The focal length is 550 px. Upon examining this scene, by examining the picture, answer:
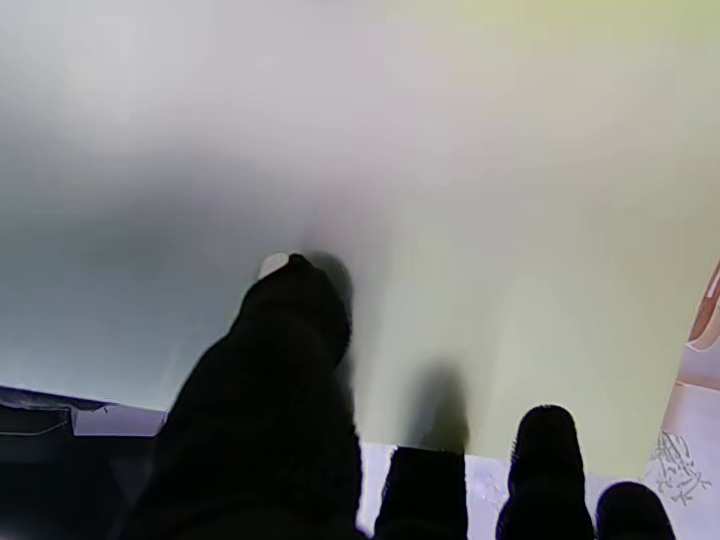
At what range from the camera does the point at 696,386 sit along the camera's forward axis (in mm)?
504

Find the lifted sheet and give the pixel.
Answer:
(419,127)

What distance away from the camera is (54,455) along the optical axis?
4.759 metres

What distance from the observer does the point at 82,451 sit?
4.852 meters

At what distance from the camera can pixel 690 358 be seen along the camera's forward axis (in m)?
0.517

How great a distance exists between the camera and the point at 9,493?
14.454 ft

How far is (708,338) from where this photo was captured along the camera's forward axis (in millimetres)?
509

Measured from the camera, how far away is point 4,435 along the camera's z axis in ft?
15.553
